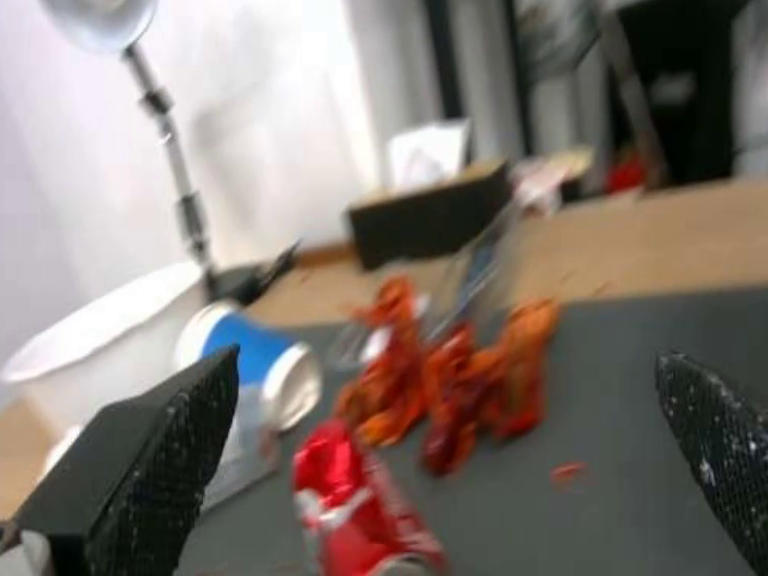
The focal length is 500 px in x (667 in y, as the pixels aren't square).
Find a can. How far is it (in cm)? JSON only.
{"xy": [375, 555], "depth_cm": 25.1}
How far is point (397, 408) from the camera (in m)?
0.416
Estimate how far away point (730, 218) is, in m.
0.547
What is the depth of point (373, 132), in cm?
82.6
